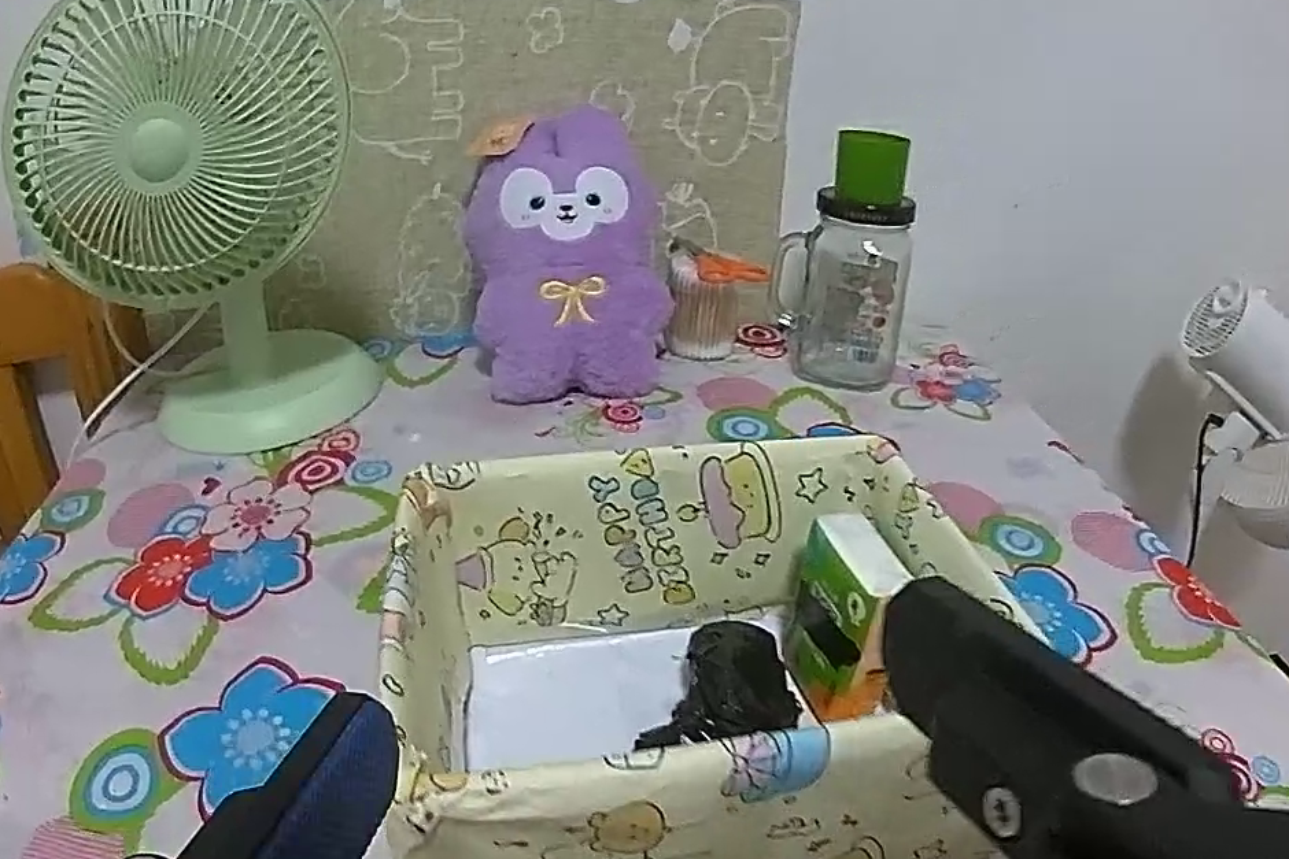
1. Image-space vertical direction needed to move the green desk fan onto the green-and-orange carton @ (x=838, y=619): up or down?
down
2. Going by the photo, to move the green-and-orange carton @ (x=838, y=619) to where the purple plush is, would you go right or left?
left
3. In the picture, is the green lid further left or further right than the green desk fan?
right
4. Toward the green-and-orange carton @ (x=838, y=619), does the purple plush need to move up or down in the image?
down
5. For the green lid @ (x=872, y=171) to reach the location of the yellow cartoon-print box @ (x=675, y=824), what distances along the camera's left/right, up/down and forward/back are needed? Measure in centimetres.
11.5 left, 29.6 down, 35.1 back
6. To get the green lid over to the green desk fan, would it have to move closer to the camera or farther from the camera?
closer
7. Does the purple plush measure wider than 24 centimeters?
No.
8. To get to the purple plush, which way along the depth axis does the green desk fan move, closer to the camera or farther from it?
farther
